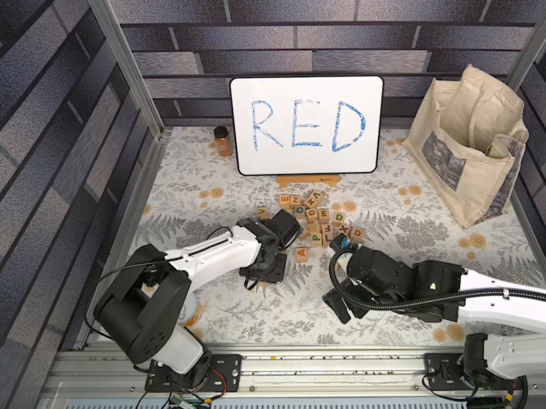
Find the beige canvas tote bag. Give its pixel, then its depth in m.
(467, 134), 1.055 m
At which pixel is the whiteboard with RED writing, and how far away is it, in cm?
(283, 125), 97.9 cm
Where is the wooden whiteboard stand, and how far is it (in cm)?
(283, 180), 104.3 cm
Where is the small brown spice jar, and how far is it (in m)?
(223, 142), 1.103 m
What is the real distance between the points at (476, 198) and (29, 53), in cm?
109.2
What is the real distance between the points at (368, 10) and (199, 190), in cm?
72.7
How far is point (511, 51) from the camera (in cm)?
104.1
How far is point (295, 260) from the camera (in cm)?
91.8
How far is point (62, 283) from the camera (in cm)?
78.9
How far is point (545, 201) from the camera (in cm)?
97.0
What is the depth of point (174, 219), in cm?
100.4
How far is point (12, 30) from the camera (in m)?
0.645
